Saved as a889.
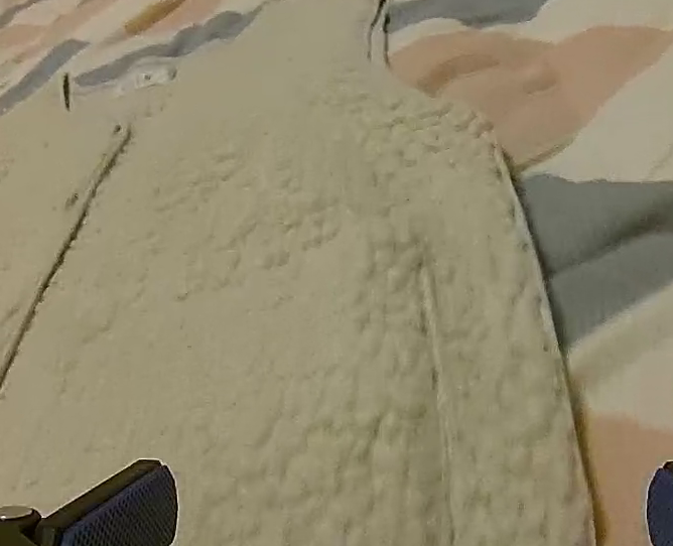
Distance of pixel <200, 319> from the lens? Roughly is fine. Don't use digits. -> Twenty-seven centimetres.
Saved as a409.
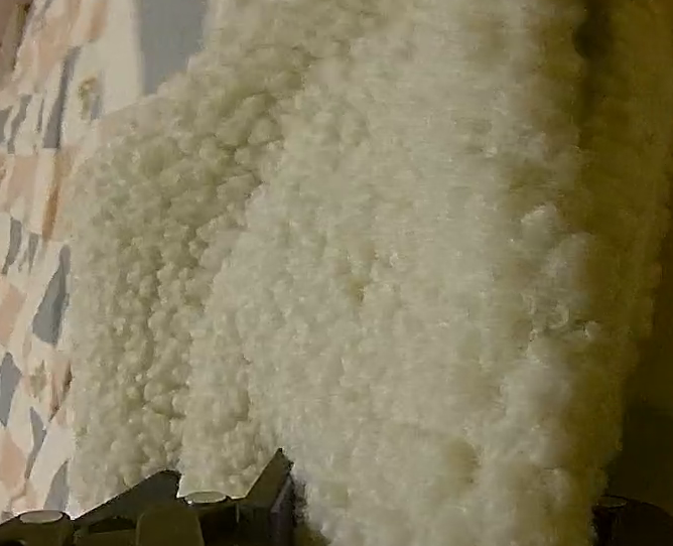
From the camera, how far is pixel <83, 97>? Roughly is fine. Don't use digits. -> Eighty-six centimetres.
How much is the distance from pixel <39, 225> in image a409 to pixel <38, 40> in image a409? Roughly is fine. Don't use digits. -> Fifty centimetres.
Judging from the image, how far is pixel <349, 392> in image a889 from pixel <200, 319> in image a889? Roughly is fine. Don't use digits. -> Nine centimetres.
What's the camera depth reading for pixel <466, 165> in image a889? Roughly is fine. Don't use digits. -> Twenty-eight centimetres.
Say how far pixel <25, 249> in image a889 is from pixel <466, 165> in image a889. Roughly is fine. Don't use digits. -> Twenty-six centimetres.
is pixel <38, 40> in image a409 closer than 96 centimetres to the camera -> No.
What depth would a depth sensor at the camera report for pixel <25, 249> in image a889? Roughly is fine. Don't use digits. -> Forty centimetres.
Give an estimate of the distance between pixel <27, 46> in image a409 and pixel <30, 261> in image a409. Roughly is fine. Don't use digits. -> Fifty-four centimetres.
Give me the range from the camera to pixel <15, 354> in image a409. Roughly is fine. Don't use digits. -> One hundred eighteen centimetres.
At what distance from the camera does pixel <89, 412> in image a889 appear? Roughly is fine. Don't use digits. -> Twenty-six centimetres.
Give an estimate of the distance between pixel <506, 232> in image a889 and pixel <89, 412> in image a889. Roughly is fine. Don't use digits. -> Sixteen centimetres.
